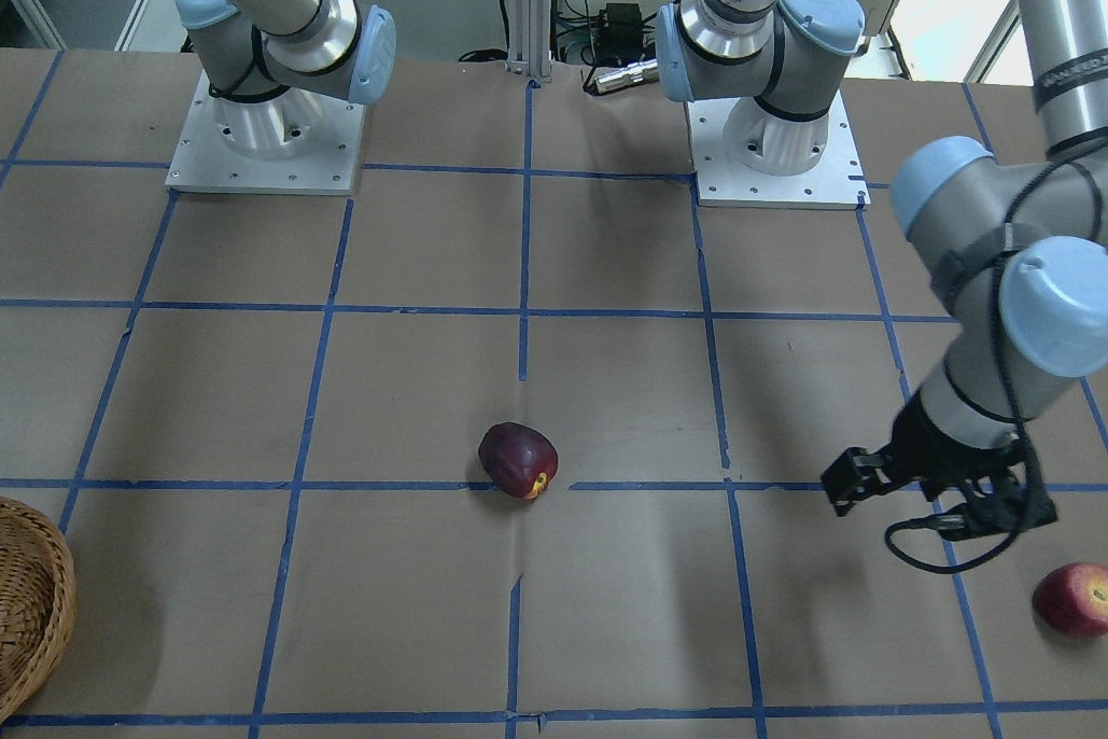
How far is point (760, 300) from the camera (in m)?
0.996
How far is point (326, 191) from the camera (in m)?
1.048
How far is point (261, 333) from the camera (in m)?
0.940
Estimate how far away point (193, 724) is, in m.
0.716
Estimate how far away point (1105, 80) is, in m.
0.534
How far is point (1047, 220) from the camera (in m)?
0.511
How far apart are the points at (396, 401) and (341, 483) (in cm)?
11.7
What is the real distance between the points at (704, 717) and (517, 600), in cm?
22.0
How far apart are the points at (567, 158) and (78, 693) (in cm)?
87.0
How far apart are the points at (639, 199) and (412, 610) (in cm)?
63.6
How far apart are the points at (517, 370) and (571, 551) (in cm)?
23.7
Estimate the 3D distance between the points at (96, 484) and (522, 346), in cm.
50.2
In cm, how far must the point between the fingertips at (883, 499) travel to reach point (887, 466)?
10.5
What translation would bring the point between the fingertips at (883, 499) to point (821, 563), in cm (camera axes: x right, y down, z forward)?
-2.2, 9.0, 11.6
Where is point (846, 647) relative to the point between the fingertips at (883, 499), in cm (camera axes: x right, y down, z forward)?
-1.0, 16.6, 7.0
